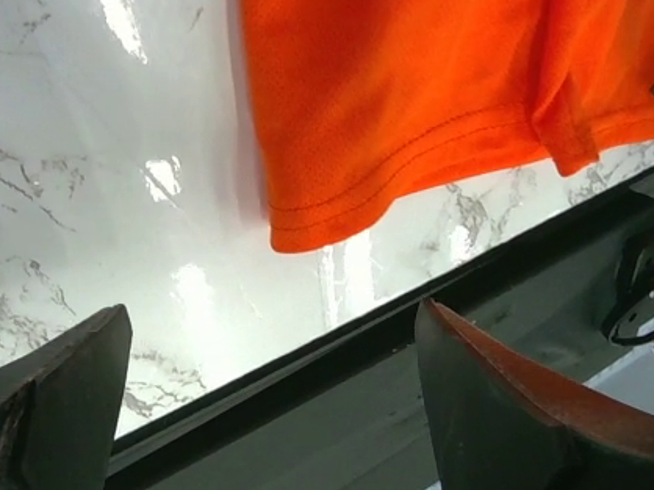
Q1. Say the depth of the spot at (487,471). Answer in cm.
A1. Roughly 10.3 cm

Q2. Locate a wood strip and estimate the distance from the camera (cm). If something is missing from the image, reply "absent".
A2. absent

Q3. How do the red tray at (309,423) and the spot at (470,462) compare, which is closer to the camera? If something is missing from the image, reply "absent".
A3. absent

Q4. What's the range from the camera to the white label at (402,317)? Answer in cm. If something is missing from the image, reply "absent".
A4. absent

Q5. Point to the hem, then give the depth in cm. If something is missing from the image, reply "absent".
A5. (426,163), 20.6 cm

